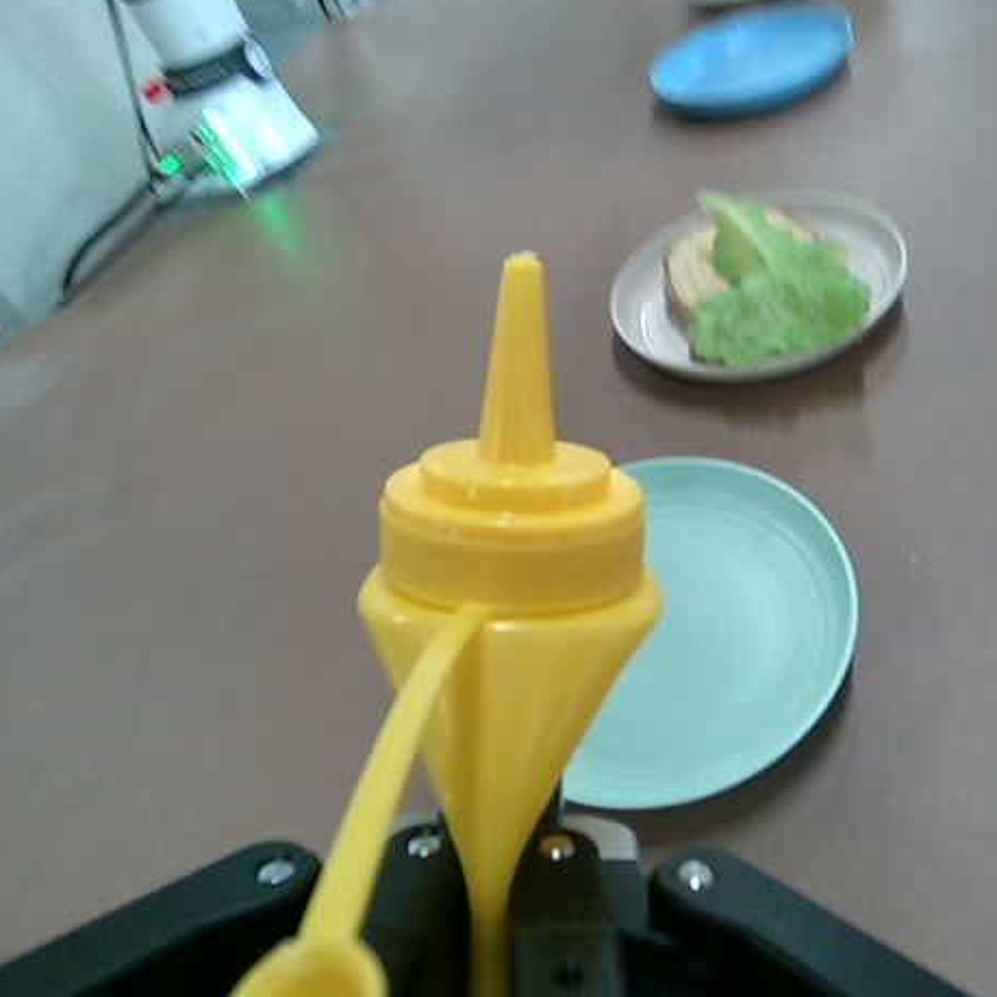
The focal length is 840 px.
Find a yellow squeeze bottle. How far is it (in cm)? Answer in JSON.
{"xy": [515, 524], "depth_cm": 12.0}
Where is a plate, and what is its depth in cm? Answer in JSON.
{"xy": [737, 672], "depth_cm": 38.9}
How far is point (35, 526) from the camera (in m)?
0.66
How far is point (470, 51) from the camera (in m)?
1.20
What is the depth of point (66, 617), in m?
0.57
